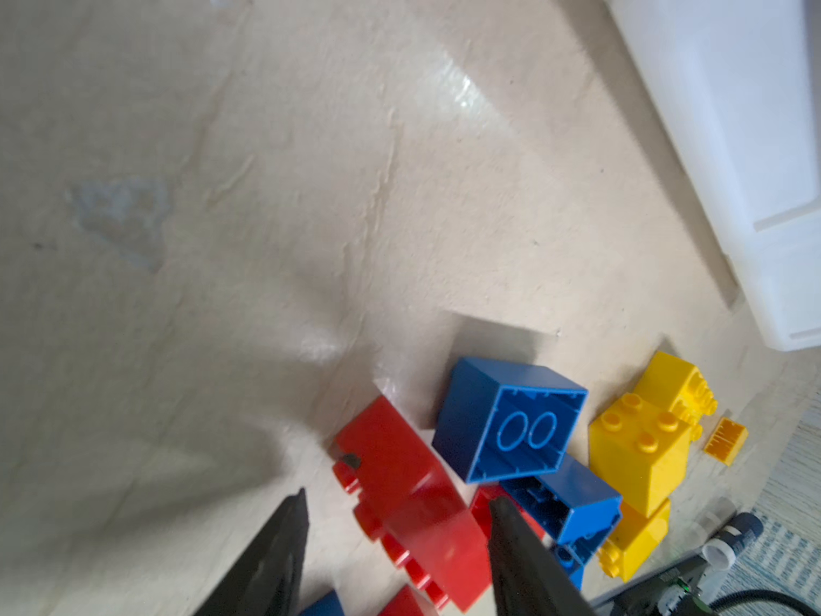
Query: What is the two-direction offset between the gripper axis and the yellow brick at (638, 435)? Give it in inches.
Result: 4.6 inches to the right and 1.5 inches down.
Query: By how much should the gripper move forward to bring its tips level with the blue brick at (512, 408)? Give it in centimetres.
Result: 3.0 centimetres.
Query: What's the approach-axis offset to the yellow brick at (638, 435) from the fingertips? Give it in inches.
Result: 2.6 inches.
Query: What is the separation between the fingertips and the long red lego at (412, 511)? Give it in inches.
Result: 0.2 inches.
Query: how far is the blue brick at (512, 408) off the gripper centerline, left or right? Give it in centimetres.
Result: 3.9 centimetres to the right.
